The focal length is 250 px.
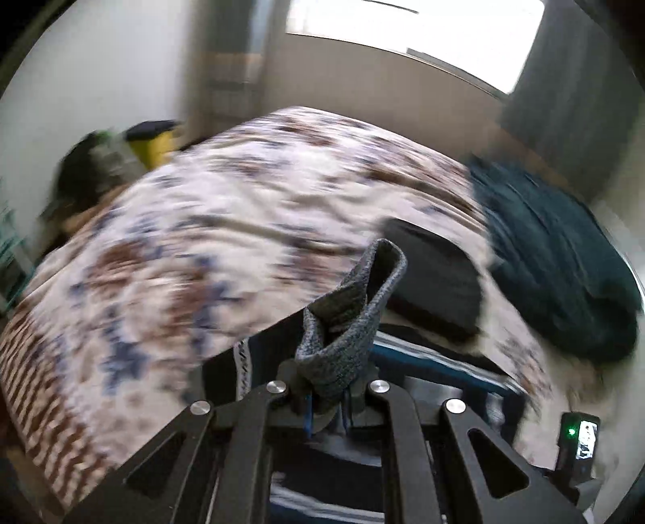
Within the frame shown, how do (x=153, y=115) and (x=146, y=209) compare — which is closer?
(x=146, y=209)

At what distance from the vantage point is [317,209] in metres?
0.487

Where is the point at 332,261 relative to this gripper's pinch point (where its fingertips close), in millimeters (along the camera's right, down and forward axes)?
(20, -54, 280)

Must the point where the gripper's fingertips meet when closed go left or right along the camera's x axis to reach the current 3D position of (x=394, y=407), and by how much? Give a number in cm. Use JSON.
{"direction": "right", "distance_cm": 2.3}

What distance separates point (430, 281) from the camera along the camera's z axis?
1.246ft

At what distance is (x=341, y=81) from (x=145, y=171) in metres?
1.274

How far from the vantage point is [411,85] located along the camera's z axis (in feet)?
3.439

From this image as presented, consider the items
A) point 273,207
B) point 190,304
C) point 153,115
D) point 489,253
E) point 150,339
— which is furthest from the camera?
point 153,115

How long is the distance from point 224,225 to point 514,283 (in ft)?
2.289

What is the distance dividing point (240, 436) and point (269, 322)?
26.8cm

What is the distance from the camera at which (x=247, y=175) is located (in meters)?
0.525

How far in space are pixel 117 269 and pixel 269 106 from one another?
1678 mm

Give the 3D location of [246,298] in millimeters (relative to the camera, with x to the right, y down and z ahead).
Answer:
(-103, 35, 331)

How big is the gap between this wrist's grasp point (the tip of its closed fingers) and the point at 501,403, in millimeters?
244

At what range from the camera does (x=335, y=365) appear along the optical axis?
78mm

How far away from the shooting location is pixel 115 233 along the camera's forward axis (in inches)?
13.72

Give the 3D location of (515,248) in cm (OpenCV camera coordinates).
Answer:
(55.2, -7.2, 53.3)

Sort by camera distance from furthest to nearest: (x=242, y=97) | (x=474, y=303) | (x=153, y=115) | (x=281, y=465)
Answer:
(x=242, y=97), (x=153, y=115), (x=474, y=303), (x=281, y=465)

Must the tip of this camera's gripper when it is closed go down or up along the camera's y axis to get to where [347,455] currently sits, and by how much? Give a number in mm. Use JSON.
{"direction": "down", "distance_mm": 168}

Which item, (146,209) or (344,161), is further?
(344,161)

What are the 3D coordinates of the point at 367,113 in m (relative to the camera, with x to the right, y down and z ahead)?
(0.288, -0.996, 1.280)

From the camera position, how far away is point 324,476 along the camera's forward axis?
20.1 centimetres

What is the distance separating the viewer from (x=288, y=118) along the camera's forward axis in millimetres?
872

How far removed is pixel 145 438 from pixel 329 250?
15.63 inches

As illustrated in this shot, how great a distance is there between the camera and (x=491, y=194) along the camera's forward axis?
0.724m

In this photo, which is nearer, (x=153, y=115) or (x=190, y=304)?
(x=190, y=304)

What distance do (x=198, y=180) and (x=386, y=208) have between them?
0.444 metres
